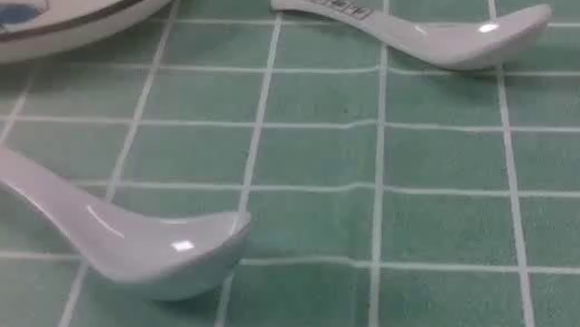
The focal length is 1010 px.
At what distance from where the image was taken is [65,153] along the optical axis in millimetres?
388

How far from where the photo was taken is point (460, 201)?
1.157 ft

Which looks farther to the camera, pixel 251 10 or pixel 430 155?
pixel 251 10

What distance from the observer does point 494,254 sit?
0.330 meters

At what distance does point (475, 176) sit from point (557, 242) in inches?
1.70

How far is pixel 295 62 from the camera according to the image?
1.413 ft

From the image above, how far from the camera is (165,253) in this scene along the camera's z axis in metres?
0.317

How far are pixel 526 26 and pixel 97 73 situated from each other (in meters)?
0.175

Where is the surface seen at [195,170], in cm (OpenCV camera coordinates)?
(-3.4, 0.3, 37.5)

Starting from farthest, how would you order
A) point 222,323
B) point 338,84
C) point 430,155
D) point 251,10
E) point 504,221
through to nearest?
point 251,10
point 338,84
point 430,155
point 504,221
point 222,323

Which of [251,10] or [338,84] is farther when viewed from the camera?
[251,10]

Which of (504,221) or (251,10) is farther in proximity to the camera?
(251,10)

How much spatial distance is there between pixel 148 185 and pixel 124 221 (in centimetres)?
3.2

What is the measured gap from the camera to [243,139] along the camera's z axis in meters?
0.389

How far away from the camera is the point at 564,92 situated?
1.320 feet

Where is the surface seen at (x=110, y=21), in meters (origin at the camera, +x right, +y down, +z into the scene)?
(-0.072, -0.056, 0.422)

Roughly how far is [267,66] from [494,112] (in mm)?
97

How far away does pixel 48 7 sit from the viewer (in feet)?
1.518

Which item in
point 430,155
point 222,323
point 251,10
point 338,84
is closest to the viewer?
point 222,323

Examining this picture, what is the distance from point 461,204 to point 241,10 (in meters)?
0.163

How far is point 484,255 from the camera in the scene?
33.0cm

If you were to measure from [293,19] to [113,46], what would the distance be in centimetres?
7.9

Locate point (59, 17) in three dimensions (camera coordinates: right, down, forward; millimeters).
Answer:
(-99, -62, 456)
